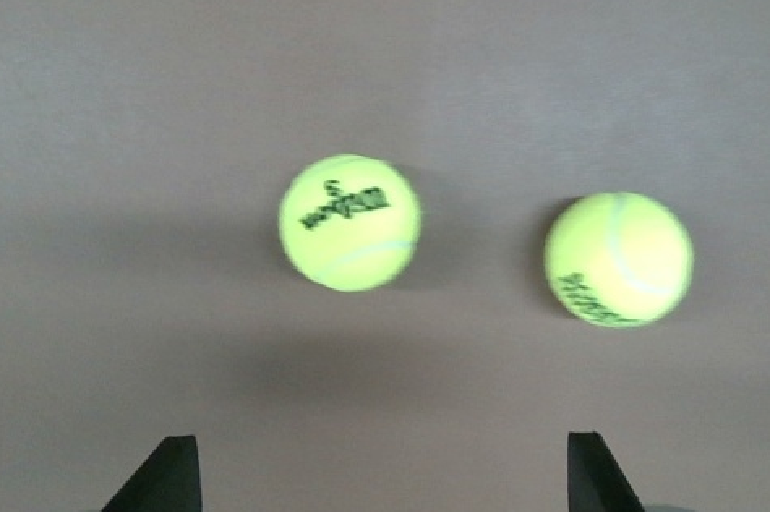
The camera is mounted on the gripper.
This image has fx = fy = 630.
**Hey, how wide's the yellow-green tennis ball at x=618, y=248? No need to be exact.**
3 inches

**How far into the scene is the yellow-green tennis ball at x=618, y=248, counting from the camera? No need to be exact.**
About 11 inches.

